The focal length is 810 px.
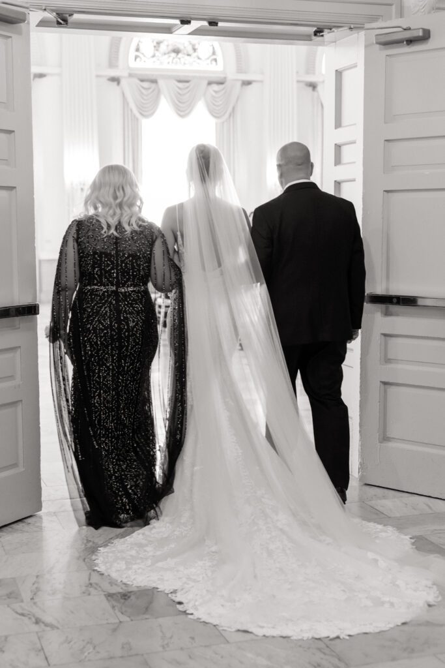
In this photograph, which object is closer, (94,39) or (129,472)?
(129,472)

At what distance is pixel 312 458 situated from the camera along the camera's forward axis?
3320 mm

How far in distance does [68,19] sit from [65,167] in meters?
9.58

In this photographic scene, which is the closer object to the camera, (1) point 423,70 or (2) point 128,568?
(2) point 128,568

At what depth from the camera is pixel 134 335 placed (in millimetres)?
3760

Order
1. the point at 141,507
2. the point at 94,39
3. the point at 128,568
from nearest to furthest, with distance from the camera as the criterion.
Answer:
the point at 128,568 < the point at 141,507 < the point at 94,39

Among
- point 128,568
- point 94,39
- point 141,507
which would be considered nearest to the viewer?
point 128,568

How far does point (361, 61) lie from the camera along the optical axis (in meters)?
4.21

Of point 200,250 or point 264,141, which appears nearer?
point 200,250

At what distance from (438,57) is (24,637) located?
3.19m

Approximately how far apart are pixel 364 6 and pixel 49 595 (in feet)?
10.7

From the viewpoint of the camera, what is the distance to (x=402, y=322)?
4.18 metres

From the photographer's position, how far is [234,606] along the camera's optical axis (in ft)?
9.00

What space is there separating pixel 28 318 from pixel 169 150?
1083 centimetres

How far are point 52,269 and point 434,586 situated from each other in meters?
11.1

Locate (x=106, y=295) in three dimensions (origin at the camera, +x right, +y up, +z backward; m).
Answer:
(-0.53, 0.17, -3.70)

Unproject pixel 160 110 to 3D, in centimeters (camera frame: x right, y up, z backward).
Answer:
(-108, 389, -1409)

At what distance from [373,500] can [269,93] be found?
11336 mm

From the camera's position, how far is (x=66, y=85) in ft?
43.4

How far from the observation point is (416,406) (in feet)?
13.7

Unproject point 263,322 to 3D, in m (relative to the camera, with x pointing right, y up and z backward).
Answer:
(0.18, 0.05, -3.48)

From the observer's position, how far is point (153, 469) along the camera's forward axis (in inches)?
149

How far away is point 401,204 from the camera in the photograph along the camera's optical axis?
13.6 ft
